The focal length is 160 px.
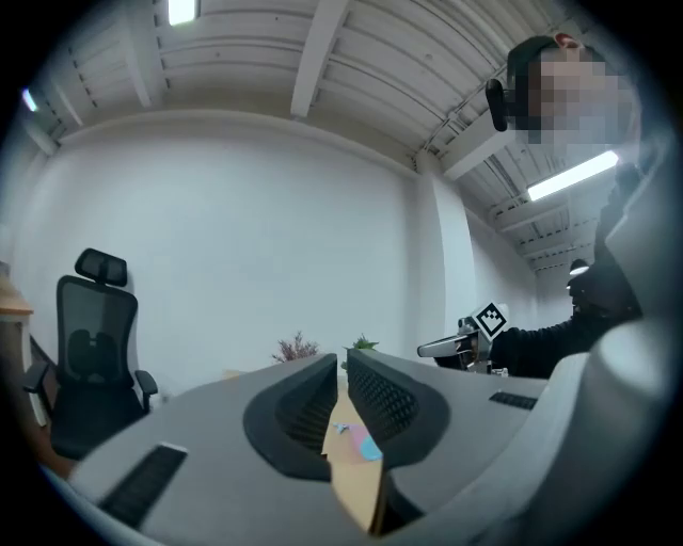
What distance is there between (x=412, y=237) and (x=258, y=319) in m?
2.00

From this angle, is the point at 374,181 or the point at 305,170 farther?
the point at 374,181

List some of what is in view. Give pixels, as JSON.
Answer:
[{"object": "bottle", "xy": [365, 447]}]

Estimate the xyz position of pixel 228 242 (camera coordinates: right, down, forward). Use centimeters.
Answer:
(-96.5, -25.4, 117.5)

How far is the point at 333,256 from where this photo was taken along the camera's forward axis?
5.102 ft

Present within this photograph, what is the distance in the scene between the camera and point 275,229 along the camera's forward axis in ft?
4.48

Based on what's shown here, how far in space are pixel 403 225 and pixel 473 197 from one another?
242.3cm

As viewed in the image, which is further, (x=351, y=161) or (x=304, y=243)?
(x=351, y=161)

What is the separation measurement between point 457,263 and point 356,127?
2.31 m

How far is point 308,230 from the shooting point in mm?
1496

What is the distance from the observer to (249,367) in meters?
1.07

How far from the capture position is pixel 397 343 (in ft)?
5.53

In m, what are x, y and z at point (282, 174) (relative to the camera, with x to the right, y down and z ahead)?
(-0.643, -1.031, 1.471)

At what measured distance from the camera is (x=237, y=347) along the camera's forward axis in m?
1.07

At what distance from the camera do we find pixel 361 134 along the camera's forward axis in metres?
1.81

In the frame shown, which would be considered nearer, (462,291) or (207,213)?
(207,213)

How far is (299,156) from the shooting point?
1582mm

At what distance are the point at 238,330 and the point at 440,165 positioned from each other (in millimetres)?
3421
